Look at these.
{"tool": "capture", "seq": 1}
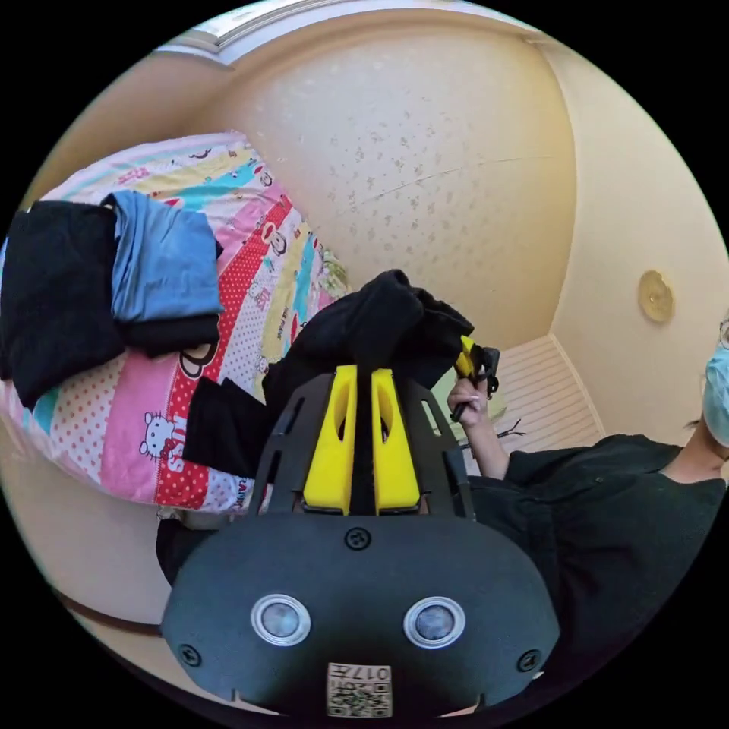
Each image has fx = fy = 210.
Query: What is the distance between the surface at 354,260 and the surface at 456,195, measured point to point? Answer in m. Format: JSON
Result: {"answer_m": 0.9}
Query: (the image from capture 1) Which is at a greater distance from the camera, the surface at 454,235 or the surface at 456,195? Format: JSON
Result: {"answer": "surface at 454,235"}
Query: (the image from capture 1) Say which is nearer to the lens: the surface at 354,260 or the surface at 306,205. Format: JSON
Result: {"answer": "surface at 306,205"}
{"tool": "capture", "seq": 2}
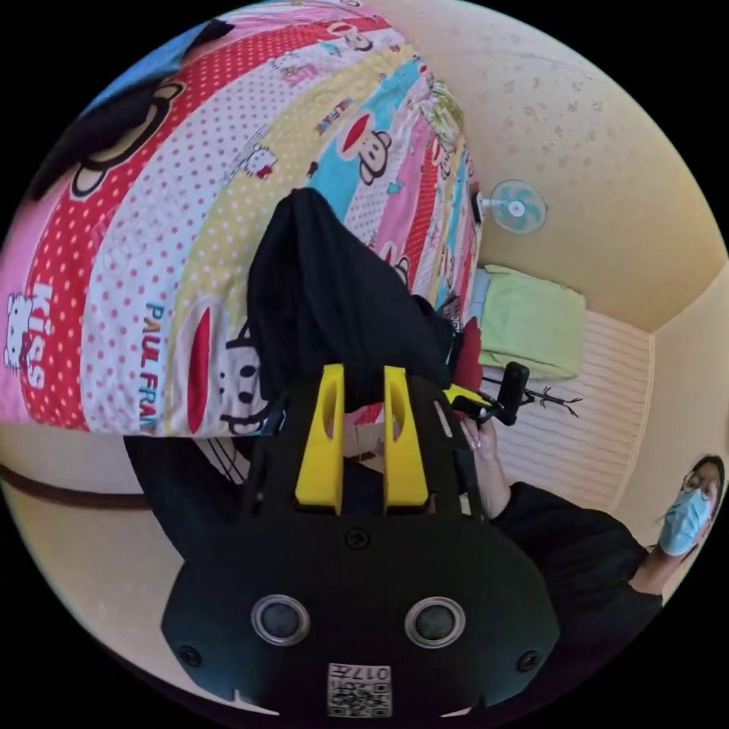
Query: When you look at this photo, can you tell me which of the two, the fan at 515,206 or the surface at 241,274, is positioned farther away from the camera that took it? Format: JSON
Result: {"answer": "fan at 515,206"}
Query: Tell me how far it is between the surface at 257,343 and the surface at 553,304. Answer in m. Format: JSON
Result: {"answer_m": 2.3}
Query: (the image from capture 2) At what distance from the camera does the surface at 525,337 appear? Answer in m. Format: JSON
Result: {"answer_m": 1.6}
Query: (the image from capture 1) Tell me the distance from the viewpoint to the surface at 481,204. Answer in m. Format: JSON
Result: {"answer_m": 1.1}
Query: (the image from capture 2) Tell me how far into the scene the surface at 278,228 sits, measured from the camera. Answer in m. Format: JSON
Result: {"answer_m": 0.2}
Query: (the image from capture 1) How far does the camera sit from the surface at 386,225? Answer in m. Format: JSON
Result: {"answer_m": 1.3}
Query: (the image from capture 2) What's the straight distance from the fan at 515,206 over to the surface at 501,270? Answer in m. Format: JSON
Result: {"answer_m": 1.0}
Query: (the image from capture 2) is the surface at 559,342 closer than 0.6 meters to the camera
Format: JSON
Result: {"answer": false}
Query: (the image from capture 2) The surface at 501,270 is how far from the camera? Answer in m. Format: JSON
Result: {"answer_m": 1.7}
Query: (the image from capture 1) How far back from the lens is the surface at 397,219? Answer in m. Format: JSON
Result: {"answer_m": 1.2}
